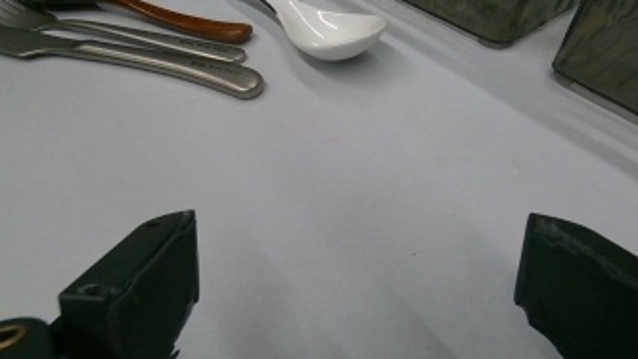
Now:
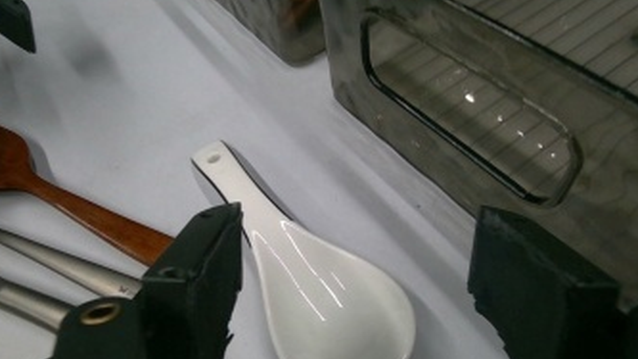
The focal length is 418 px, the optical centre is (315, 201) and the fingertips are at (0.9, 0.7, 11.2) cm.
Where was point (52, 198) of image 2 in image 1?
out of view
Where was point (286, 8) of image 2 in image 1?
out of view
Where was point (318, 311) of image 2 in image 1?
[321, 31]
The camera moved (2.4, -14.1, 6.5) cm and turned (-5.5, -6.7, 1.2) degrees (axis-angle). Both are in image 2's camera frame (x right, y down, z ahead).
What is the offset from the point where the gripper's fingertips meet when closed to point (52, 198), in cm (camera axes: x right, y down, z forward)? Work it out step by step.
In image 1: out of view, so can't triangulate
Depth ≈ 18.2 cm
Right of the camera ≈ -11.6 cm
Down from the camera ≈ -0.1 cm
Offset = (right, down, depth) − fingertips = (-11.6, -0.1, 18.2) − (0.9, 0.7, 11.2) = (-12.5, -0.8, 7.0) cm
Between the fingers? no
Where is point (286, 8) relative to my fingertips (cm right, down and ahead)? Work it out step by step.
In image 1: out of view, so can't triangulate
Depth ≈ 19.5 cm
Right of the camera = (x − centre x) × depth / focal length = (286 − 315) × 19.5 / 418 = -1.4 cm
Down from the camera = (y − centre y) × depth / focal length = (8 − 201) × 19.5 / 418 = -9.0 cm
Offset = (right, down, depth) − fingertips = (-1.4, -9.0, 19.5) − (0.9, 0.7, 11.2) = (-2.3, -9.7, 8.3) cm
Between the fingers? no
